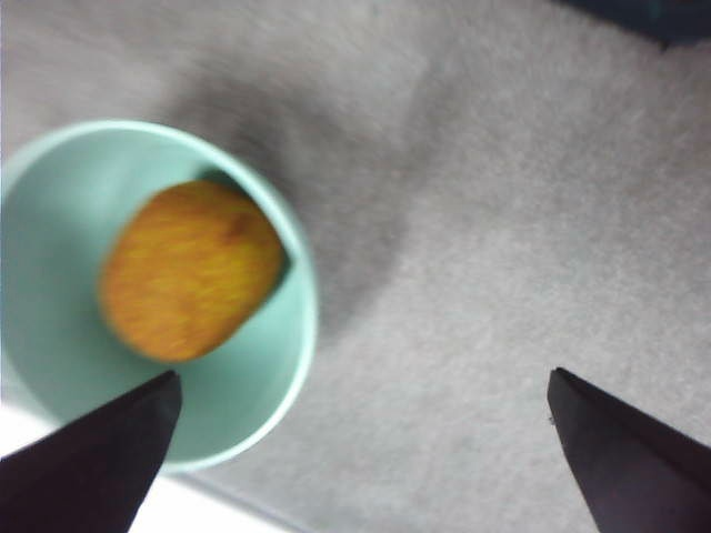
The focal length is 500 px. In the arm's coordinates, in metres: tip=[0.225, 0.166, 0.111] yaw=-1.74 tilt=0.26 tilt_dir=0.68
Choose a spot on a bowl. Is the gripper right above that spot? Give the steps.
Bowl: pixel (78, 183)
Spot straight below the gripper: (407, 294)
Offset right in the picture: about -0.113 m
Offset up in the picture: about 0.045 m
Picture right, in the arm's axes = (cos(yaw), sin(yaw)) = (cos(-1.74), sin(-1.74)) = (-0.168, -0.986)
Picture up, in the arm's axes = (-sin(yaw), cos(yaw)) = (0.986, -0.168)
Move = offset right * picture right + offset up * picture up = -0.113 * (-0.168, -0.986) + 0.045 * (0.986, -0.168) = (0.063, 0.104) m
Target = tip + move = (0.225, 0.166) + (0.063, 0.104) = (0.288, 0.270) m
Distance to move = sqrt(0.063^2 + 0.104^2) = 0.122 m
Lined up (within 0.02 m)? 0.122 >= 0.02, so no
